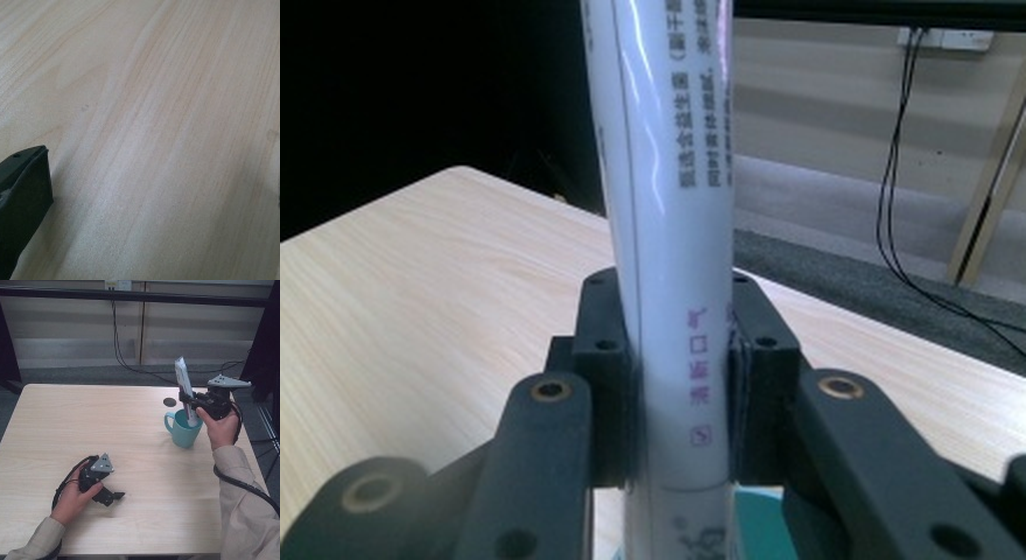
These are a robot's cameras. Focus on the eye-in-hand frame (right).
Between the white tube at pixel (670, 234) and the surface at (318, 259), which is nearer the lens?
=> white tube at pixel (670, 234)
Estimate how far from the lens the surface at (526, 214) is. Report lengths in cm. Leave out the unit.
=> 53.2
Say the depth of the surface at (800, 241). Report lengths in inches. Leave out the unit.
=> 62.4
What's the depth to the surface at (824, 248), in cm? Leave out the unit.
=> 155.0
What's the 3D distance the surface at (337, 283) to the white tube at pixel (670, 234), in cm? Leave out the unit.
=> 48.0
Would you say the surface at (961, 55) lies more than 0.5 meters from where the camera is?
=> Yep.
